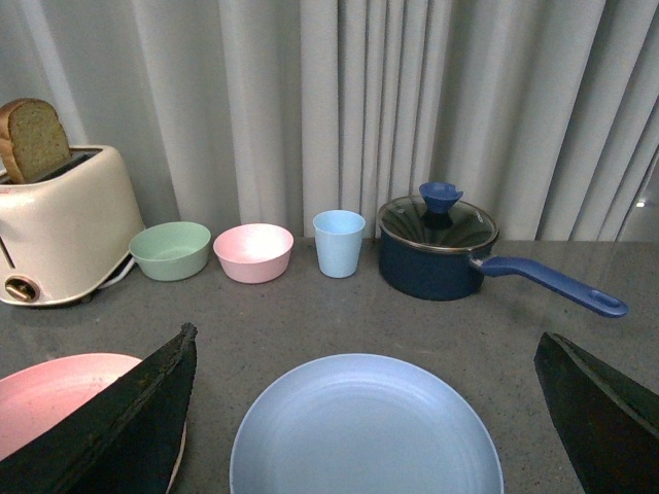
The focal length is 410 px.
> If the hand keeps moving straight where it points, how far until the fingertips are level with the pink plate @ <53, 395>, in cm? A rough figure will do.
20 cm
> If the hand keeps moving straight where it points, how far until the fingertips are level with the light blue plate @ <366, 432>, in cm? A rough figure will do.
17 cm
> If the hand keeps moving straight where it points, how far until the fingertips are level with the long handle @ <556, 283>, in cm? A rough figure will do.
29 cm
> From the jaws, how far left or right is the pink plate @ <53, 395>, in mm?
left: 281 mm
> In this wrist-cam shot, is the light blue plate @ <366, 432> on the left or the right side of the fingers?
right
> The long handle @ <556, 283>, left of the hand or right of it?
right
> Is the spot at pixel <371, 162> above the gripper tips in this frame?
yes
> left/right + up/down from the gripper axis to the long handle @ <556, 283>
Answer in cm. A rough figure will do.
right: 24 cm, down: 18 cm
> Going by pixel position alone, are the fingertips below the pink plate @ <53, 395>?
no
